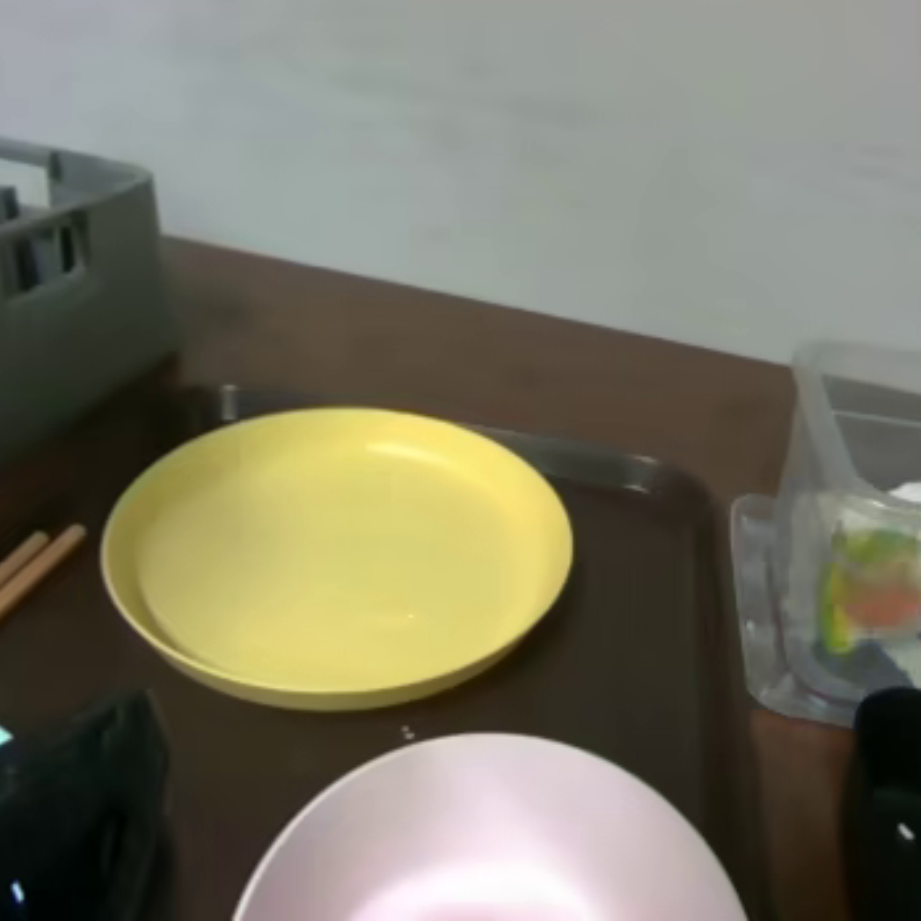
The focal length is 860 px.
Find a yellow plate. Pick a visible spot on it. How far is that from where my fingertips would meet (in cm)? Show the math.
Where the fingertips would meet: pixel (568, 756), depth ≈ 9.5 cm
Yellow plate: pixel (341, 539), depth ≈ 37.2 cm
Forward = object depth − fingertip depth = 37.2 − 9.5 = 27.7 cm
Right of the fingertips ≈ -9.9 cm
Down from the fingertips ≈ 0.8 cm
Distance = √(forward² + right² + down²) = √(27.7² + (-9.9)² + 0.8²) = 29.4 cm
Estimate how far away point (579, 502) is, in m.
0.425
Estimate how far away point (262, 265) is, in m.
0.634
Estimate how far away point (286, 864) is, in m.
0.202
